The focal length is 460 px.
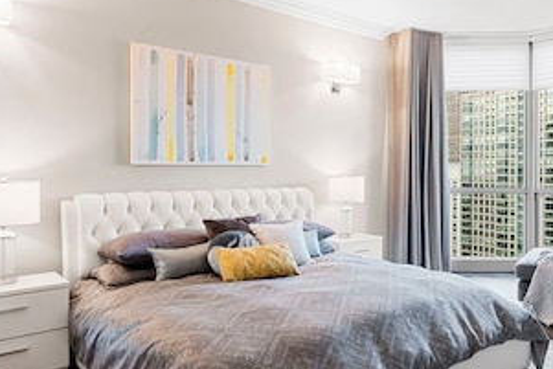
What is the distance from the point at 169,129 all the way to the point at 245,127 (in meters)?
0.67

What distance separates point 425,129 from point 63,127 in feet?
11.6

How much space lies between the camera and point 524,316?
2.57m

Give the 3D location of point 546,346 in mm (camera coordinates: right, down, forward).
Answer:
(1677, 1003, 2629)

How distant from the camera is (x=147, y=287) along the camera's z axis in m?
2.92

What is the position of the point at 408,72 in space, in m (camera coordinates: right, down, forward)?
(1.53, -1.28, 5.06)

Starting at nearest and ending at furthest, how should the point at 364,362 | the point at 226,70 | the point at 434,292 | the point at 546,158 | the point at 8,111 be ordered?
the point at 364,362
the point at 434,292
the point at 8,111
the point at 226,70
the point at 546,158

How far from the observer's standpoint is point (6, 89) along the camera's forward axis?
3.34m

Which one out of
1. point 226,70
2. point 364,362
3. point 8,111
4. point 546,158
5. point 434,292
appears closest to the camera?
point 364,362

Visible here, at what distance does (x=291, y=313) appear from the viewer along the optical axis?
7.22ft

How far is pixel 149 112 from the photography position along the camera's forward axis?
3.75m

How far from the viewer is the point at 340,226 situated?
4696 millimetres

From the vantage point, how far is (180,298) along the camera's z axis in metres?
2.62

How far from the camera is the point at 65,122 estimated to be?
3528 mm

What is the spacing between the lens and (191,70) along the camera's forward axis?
388cm

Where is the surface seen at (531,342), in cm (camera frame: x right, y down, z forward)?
(158, 98, 263)

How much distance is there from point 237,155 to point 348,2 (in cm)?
182

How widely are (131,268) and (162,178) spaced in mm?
923

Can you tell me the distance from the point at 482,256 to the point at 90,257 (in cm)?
429

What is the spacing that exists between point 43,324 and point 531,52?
5329 millimetres

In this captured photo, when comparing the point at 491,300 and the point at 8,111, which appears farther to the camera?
the point at 8,111

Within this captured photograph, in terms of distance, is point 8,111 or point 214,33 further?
point 214,33

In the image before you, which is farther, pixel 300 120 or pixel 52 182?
pixel 300 120
